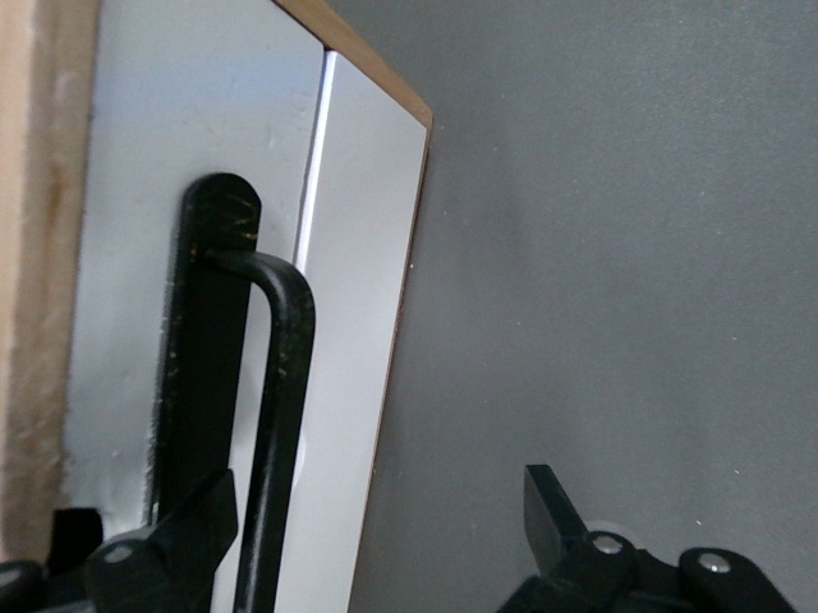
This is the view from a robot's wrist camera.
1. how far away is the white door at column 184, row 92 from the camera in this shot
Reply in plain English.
It's 12.4 centimeters away.
